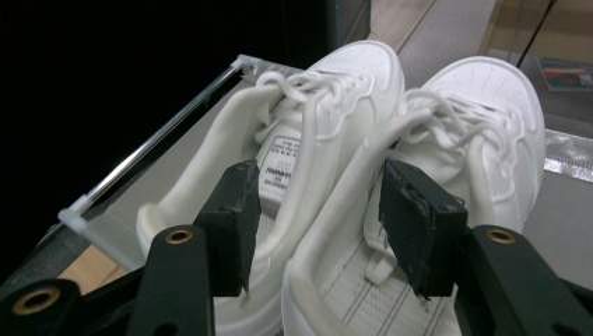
<question>What distance separates the spot at [423, 17] from the camera?
[1] 330.3 inches
[2] 157.1 inches
[3] 694.2 inches
[4] 74.8 inches</question>
<answer>4</answer>
<question>What distance separates the spot at [529, 107] from the camera?
[1] 7.9 inches
[2] 12.3 inches</question>
<answer>1</answer>
<question>Let me know the depth of the spot at [407, 32].
[1] 71.2 inches
[2] 40.3 inches</question>
<answer>1</answer>
<question>Determine the additional camera distance of the spot at [576, 235] over the spot at [340, 266].
[1] 1.0 inches
[2] 1.9 inches</question>
<answer>2</answer>
<question>Which is further off, the spot at [351, 23] or the spot at [451, 265]?
[1] the spot at [451, 265]
[2] the spot at [351, 23]</question>
<answer>2</answer>
